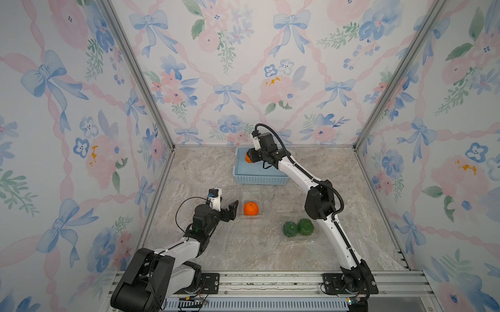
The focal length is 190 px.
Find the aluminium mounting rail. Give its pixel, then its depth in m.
(385, 295), 0.743 m
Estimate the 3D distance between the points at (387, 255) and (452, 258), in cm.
20.6
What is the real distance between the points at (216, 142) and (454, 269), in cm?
120.1
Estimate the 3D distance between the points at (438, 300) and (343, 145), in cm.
84.0
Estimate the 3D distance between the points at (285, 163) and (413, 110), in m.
0.609
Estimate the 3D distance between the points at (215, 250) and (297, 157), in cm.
69.0
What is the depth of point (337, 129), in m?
1.175
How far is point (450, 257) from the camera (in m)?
0.670
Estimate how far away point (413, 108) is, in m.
0.831
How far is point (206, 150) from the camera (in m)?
1.211
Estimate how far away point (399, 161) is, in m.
0.917
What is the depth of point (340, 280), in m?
0.760
